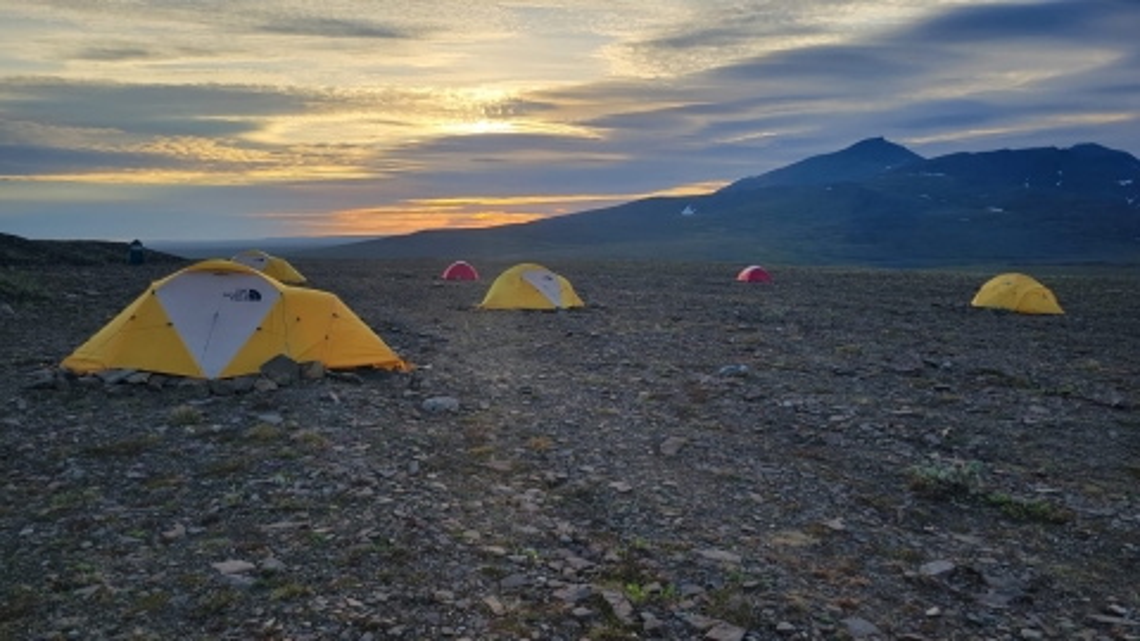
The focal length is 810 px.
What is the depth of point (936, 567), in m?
6.68
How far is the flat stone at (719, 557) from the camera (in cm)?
673.0
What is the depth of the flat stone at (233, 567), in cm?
615.6
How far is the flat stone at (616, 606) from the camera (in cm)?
573.4
